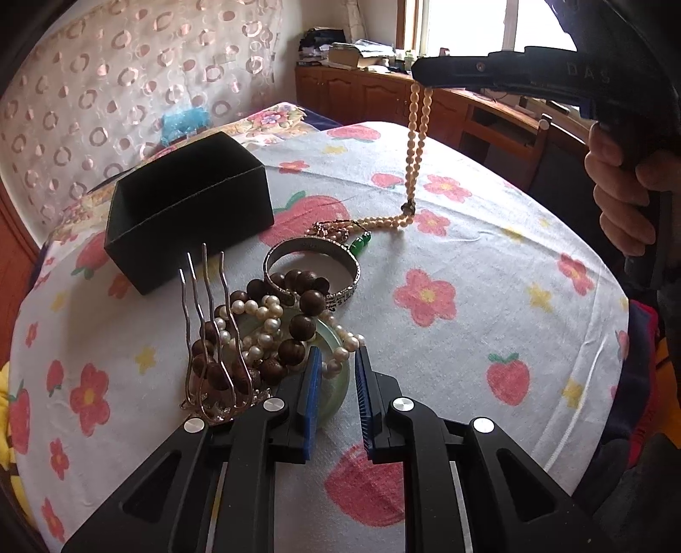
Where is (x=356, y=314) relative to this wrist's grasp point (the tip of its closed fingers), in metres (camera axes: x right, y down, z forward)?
(0.010, -0.020, 0.030)

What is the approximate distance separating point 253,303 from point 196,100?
207.6cm

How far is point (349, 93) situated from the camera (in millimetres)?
1390

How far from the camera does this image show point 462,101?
0.901 m

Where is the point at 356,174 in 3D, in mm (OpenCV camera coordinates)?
(18, -123, 260)

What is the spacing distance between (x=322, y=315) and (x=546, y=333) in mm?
165

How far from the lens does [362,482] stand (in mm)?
102

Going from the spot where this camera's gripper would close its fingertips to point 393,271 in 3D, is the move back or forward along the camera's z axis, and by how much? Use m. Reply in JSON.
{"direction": "forward", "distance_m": 0.051}

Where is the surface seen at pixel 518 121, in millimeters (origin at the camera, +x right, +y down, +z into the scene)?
(769, -728, 756)

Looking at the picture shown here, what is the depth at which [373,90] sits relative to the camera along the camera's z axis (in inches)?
49.11

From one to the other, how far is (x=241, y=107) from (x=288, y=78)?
0.474m

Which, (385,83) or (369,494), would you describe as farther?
(385,83)

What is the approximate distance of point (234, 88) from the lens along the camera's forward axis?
55.33 inches

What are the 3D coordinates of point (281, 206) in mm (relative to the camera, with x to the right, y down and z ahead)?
(-53, -75, 225)

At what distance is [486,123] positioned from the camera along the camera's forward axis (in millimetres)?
931

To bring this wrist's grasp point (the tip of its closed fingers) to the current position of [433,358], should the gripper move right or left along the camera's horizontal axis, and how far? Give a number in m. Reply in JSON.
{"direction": "right", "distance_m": 0.055}

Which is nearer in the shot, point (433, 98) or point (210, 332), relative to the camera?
point (210, 332)

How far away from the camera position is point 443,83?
9.8 centimetres

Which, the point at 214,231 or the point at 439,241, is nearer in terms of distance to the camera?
the point at 214,231

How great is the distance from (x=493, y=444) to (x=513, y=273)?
173mm

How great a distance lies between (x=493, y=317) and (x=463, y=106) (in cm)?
126.9

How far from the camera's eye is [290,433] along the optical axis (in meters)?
0.070

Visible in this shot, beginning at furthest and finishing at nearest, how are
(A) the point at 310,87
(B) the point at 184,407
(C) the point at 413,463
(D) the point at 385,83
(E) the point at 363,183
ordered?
(A) the point at 310,87, (D) the point at 385,83, (E) the point at 363,183, (B) the point at 184,407, (C) the point at 413,463

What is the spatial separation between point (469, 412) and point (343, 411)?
7.1 cm

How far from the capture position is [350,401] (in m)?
0.128

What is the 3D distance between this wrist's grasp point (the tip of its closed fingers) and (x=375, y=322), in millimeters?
37

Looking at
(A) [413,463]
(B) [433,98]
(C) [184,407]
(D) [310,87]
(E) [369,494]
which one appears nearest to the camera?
(A) [413,463]
